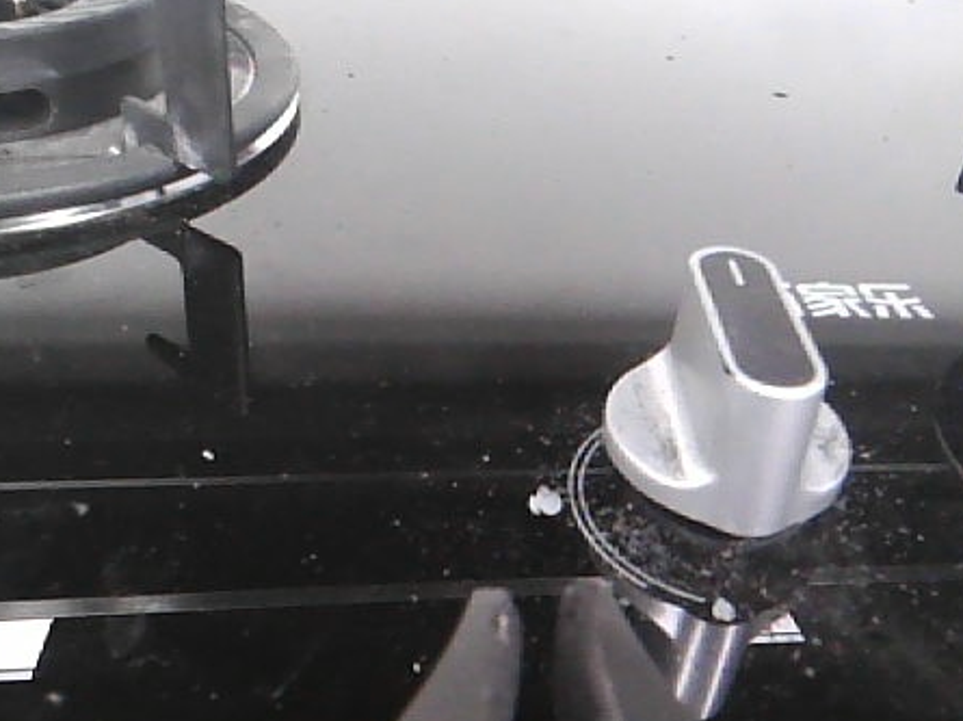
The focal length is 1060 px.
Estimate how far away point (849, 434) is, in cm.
21.8
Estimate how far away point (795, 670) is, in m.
0.166
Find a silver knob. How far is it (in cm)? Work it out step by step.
Location: (723, 429)
Edges: (681, 513), (799, 316)
Size in pixels = sqrt((799 - 681)^2 + (513 - 316)^2) = 230 px
Actual size ≈ 3.7 cm
Distance from the camera = focal length * actual size / size in pixels = 1060 * 3.7 / 230 = 17.1 cm
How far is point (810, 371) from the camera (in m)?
0.162
